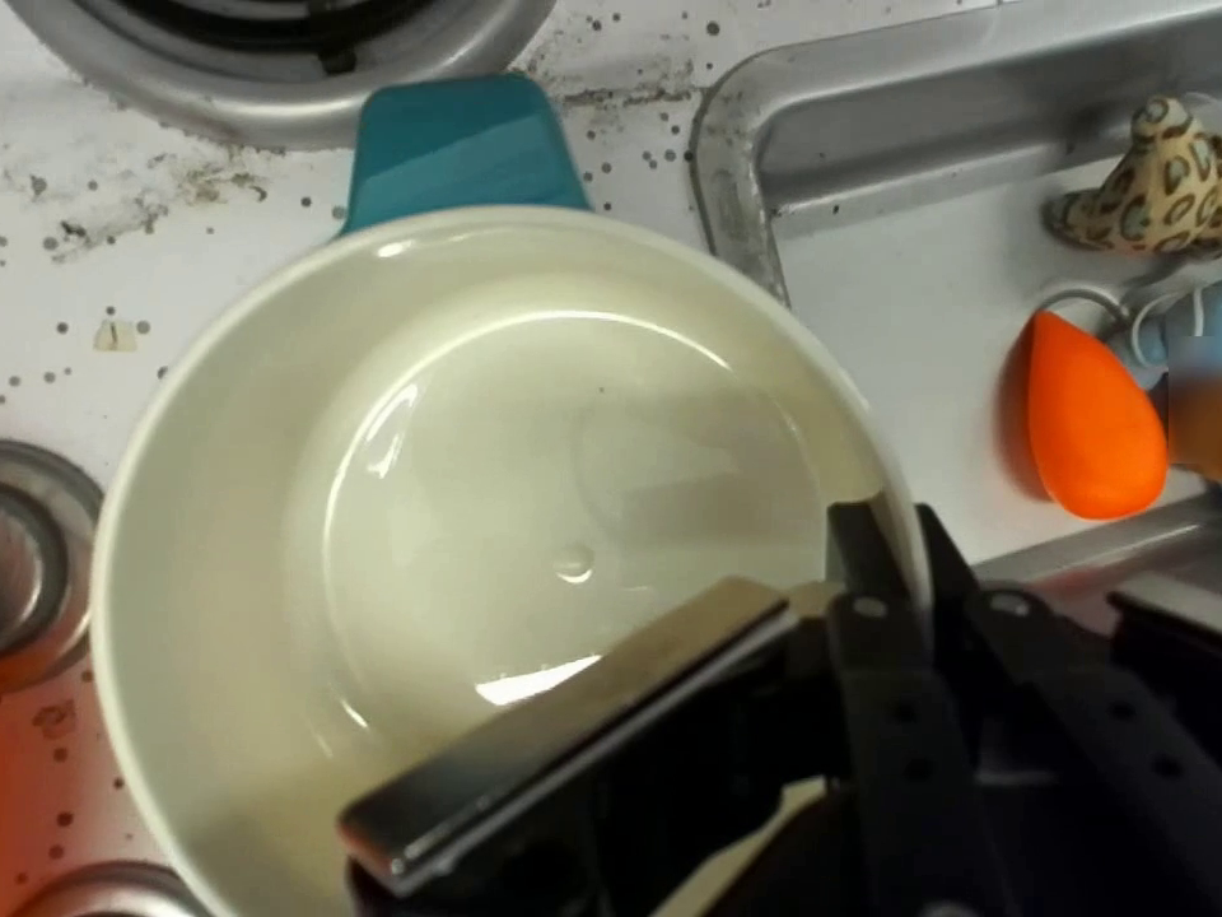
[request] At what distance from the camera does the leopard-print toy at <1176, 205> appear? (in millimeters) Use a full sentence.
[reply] Looking through the camera, the leopard-print toy at <1176, 205> is about 284 mm away.
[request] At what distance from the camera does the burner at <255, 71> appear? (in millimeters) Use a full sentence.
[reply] Looking through the camera, the burner at <255, 71> is about 199 mm away.
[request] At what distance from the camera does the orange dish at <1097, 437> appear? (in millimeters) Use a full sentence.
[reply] Looking through the camera, the orange dish at <1097, 437> is about 297 mm away.
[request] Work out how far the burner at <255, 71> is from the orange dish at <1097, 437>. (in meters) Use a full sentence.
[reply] Between the burner at <255, 71> and the orange dish at <1097, 437>, the distance is 0.250 m.
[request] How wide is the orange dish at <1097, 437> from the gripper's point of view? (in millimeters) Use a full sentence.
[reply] The breadth of the orange dish at <1097, 437> is about 39 mm.
